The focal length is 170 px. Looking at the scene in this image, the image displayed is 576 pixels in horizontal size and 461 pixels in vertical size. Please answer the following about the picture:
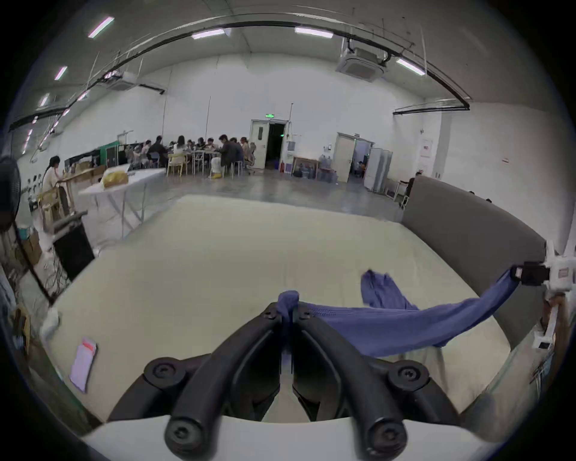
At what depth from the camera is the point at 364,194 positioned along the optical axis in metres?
5.598

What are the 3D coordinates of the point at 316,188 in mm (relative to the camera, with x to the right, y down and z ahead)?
(864, -1286, 4989)

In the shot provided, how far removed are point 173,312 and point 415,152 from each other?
9.634 metres

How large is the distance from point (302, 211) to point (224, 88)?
7387 mm

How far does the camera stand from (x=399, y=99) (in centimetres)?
513.2

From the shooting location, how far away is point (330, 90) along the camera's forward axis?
5.264 m

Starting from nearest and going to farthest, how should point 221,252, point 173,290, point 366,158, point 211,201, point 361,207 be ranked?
1. point 173,290
2. point 221,252
3. point 211,201
4. point 361,207
5. point 366,158

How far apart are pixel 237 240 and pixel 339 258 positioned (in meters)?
0.476

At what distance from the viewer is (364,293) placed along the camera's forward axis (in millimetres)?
556

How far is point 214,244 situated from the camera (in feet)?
2.319

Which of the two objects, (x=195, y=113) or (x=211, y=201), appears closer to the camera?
(x=211, y=201)

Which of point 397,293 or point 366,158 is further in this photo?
point 366,158

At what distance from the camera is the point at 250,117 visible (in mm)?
5767

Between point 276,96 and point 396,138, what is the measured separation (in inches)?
220.49

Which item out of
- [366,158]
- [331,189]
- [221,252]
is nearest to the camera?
[221,252]

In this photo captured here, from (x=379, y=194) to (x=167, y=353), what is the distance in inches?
290.02

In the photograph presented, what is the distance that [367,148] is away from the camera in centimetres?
679.4

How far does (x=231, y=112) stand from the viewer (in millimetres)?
5603

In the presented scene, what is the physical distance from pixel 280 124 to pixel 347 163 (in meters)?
3.271

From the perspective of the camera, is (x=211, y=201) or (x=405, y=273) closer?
(x=405, y=273)

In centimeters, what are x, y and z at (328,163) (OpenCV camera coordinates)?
(163.9, -271.8, 636.0)

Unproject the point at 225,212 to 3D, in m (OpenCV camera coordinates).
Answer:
(-0.405, -0.124, 1.046)

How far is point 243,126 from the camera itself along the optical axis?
5.932 m
